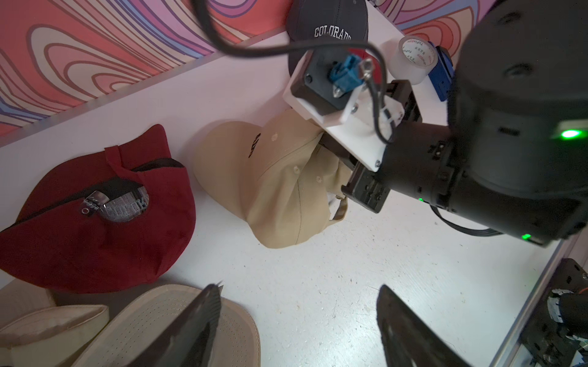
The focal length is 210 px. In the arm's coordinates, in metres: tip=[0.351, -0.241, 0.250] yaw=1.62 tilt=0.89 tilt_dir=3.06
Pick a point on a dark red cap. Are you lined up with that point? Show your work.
Dark red cap: at (95, 222)
Spot straight below the gripper: (270, 282)
Gap right in the picture ≈ -0.227 m
Gap up in the picture ≈ 0.067 m
Picture right, in the arm's axes = (cos(yaw), sin(yaw)) = (cos(1.62), sin(1.62)) = (-0.049, 0.999)
Picture up, in the arm's axes = (-sin(yaw), cos(yaw)) = (-0.999, -0.049)
Move = gap right × picture right + gap up × picture up = -0.227 × (-0.049, 0.999) + 0.067 × (-0.999, -0.049) = (-0.056, -0.230) m
Goal = tip + move = (0.351, -0.241) + (-0.056, -0.230) = (0.295, -0.471) m
Distance to move = √((-0.056)² + (-0.230)²) = 0.237 m
Lined up (within 0.02 m)? 0.237 ≥ 0.02, so no
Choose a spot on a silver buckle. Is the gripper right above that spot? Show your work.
Silver buckle: at (95, 202)
Spot straight below the gripper: (270, 282)
Gap right in the picture ≈ -0.237 m
Gap up in the picture ≈ 0.093 m
Picture right, in the arm's axes = (cos(yaw), sin(yaw)) = (cos(1.62), sin(1.62)) = (-0.049, 0.999)
Picture up, in the arm's axes = (-sin(yaw), cos(yaw)) = (-0.999, -0.049)
Move = gap right × picture right + gap up × picture up = -0.237 × (-0.049, 0.999) + 0.093 × (-0.999, -0.049) = (-0.081, -0.241) m
Goal = tip + move = (0.351, -0.241) + (-0.081, -0.241) = (0.270, -0.482) m
Distance to move = √((-0.081)² + (-0.241)²) = 0.254 m
Lined up (within 0.02 m)? 0.254 ≥ 0.02, so no
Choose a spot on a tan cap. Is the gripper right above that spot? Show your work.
Tan cap: at (270, 190)
Spot straight below the gripper: (270, 282)
Gap right in the picture ≈ -0.011 m
Gap up in the picture ≈ 0.090 m
Picture right, in the arm's axes = (cos(yaw), sin(yaw)) = (cos(1.62), sin(1.62)) = (-0.049, 0.999)
Picture up, in the arm's axes = (-sin(yaw), cos(yaw)) = (-0.999, -0.049)
Move = gap right × picture right + gap up × picture up = -0.011 × (-0.049, 0.999) + 0.090 × (-0.999, -0.049) = (-0.089, -0.015) m
Goal = tip + move = (0.351, -0.241) + (-0.089, -0.015) = (0.262, -0.256) m
Distance to move = √((-0.089)² + (-0.015)²) = 0.090 m
Lined up (within 0.02 m)? 0.090 ≥ 0.02, so no
